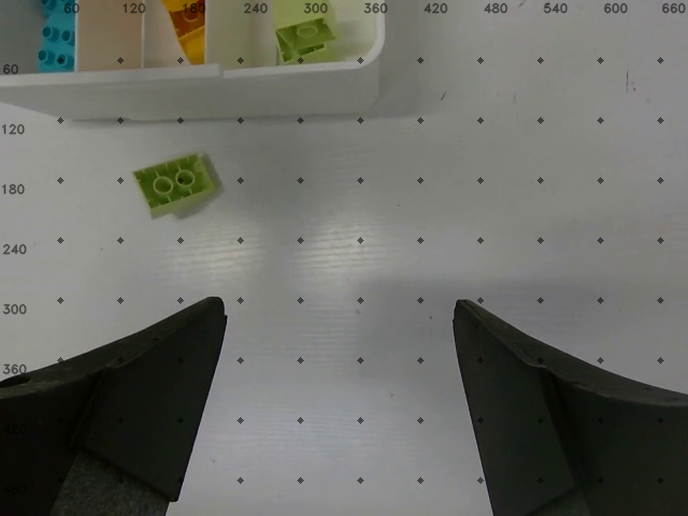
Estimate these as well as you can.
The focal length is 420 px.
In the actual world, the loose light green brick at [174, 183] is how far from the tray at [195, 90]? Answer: ~0.088 m.
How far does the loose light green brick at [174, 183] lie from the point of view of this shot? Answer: ~0.307 m.
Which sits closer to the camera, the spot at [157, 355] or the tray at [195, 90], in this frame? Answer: The spot at [157, 355].
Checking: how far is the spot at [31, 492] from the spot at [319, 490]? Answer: ~0.274 m.
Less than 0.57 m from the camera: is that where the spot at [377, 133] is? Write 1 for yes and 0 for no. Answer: 1
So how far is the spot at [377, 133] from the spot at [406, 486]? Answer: ~0.247 m.
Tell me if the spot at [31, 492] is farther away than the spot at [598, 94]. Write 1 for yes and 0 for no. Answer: 0
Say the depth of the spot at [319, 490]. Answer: ~0.304 m.
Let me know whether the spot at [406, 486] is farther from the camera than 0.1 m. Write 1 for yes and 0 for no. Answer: 1
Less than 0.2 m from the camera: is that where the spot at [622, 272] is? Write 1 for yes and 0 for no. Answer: 0
